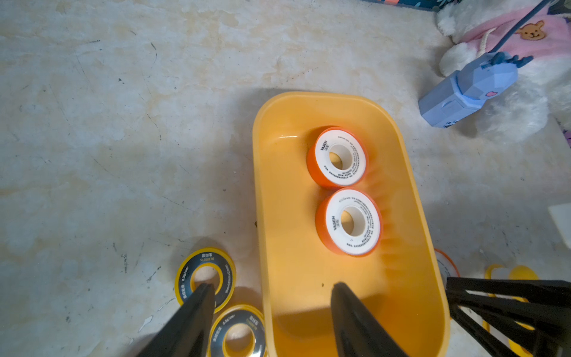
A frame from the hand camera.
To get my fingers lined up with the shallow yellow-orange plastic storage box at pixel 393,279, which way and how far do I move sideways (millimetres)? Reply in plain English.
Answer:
Around 125 mm to the right.
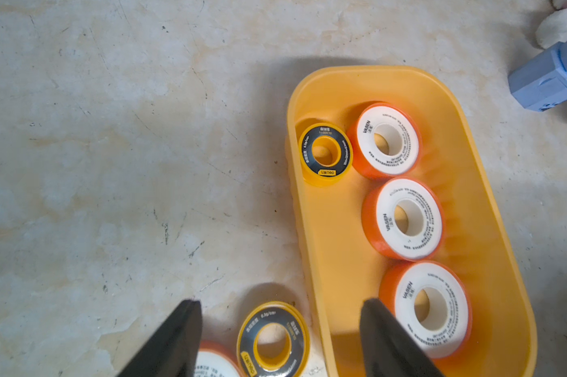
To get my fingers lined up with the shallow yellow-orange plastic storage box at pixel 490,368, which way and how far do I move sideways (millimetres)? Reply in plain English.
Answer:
Around 145 mm to the right.
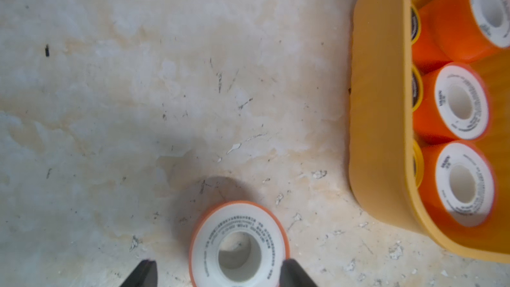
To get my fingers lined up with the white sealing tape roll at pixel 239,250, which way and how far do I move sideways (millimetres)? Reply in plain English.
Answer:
Around 13 mm to the right.
